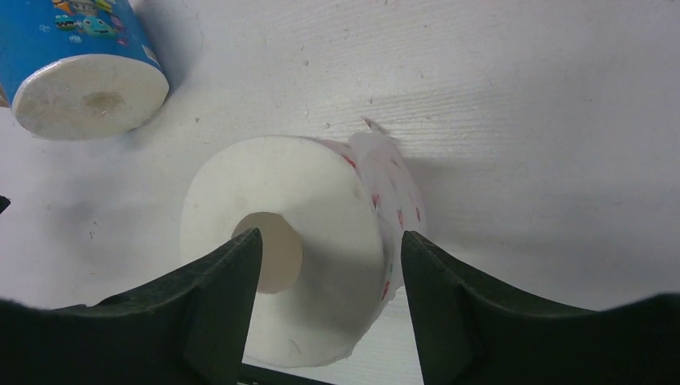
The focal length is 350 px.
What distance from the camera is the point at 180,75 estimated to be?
0.323 m

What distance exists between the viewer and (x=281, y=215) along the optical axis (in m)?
0.154

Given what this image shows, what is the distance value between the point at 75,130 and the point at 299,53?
0.205m

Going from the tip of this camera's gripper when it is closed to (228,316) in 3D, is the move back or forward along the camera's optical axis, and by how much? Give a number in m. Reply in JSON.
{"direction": "back", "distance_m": 0.047}

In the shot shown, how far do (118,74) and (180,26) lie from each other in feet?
0.276

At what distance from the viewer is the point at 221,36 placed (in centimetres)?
30.2

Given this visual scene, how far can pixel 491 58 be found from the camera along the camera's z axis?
220mm

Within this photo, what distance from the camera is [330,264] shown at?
146mm

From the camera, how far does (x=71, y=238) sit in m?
0.405

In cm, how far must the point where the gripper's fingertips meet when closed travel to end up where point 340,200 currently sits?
1.7

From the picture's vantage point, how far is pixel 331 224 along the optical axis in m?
0.145

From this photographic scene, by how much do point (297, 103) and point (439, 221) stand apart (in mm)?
141

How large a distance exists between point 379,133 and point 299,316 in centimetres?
14.6

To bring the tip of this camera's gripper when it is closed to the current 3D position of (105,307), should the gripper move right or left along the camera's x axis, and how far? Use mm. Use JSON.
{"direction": "left", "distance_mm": 39}

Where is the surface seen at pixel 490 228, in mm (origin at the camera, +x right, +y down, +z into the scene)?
(100, 24, 227)

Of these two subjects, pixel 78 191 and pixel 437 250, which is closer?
pixel 437 250

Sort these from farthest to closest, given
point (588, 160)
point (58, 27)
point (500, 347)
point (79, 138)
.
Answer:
point (79, 138) > point (58, 27) > point (588, 160) > point (500, 347)

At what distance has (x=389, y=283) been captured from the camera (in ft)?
0.490

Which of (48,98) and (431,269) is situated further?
(48,98)

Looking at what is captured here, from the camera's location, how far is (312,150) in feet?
0.484

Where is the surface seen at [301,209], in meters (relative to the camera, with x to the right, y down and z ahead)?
(-0.016, 0.008, 0.150)

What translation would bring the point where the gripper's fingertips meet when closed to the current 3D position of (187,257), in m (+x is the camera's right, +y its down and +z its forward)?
(-0.075, 0.016, 0.031)

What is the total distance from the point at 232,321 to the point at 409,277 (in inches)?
2.53

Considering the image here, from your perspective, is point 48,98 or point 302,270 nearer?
point 302,270

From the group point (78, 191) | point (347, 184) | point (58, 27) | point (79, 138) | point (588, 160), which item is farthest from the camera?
point (78, 191)

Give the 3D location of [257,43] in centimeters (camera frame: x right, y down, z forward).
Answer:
(-6.6, -12.3, 28.8)

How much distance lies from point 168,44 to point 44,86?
11.5 cm
